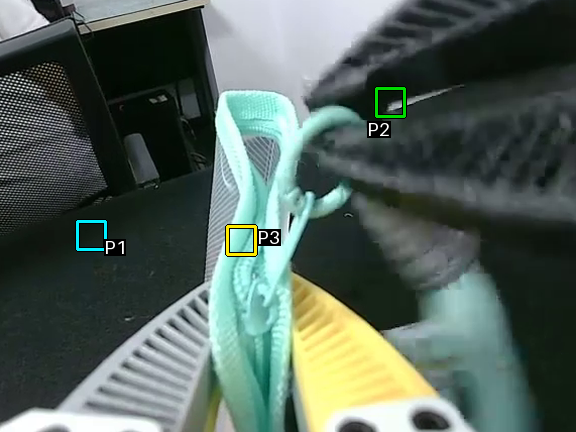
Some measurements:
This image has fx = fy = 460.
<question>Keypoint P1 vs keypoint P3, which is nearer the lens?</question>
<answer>keypoint P3</answer>
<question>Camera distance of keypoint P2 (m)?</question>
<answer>0.101</answer>
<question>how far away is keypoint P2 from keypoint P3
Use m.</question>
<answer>0.048</answer>
